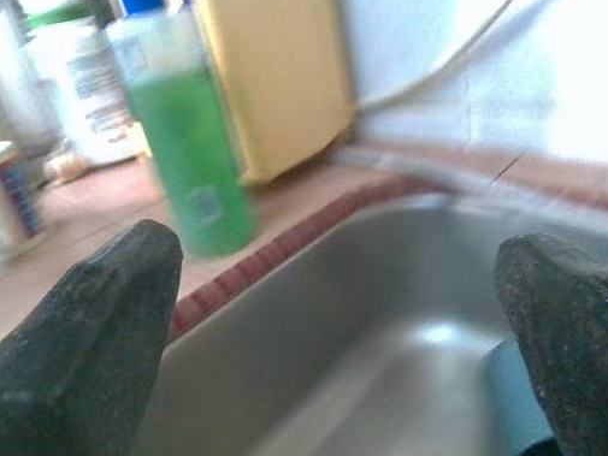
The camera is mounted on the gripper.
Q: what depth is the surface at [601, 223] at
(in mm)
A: 314 mm.
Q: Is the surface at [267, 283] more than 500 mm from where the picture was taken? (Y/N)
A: N.
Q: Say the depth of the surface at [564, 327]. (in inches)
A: 3.0 in.
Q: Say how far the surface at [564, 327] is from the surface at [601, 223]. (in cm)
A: 28.3 cm.
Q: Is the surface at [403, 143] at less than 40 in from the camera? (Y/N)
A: Y.
